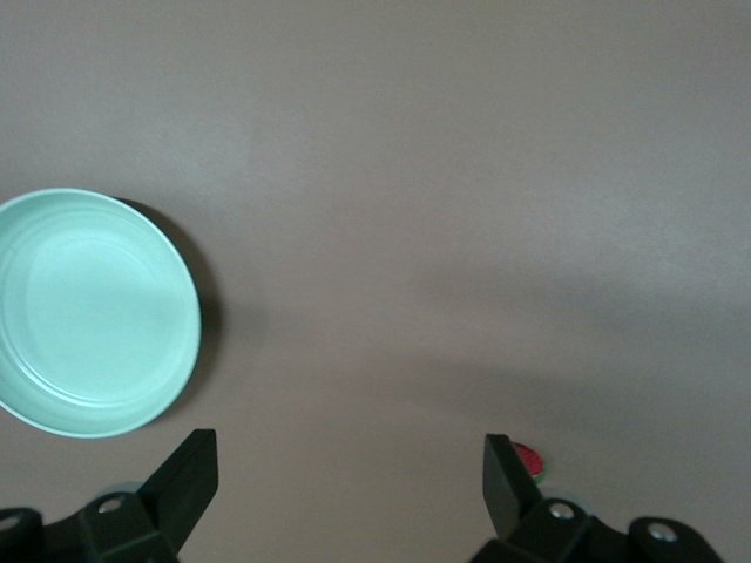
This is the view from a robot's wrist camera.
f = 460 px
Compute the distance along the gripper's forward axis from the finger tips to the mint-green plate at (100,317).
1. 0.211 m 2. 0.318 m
1. 0.211 m
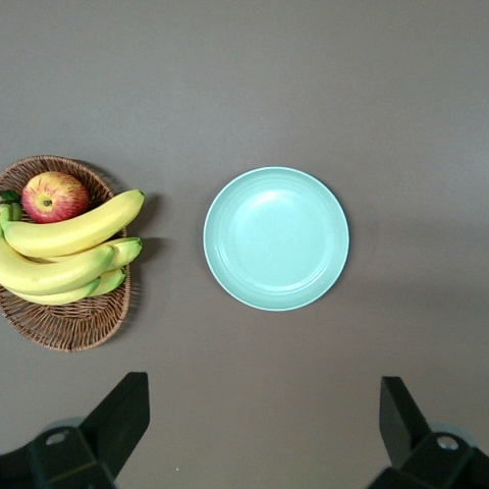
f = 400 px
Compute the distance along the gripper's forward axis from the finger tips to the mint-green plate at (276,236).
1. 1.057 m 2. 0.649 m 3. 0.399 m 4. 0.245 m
3. 0.399 m
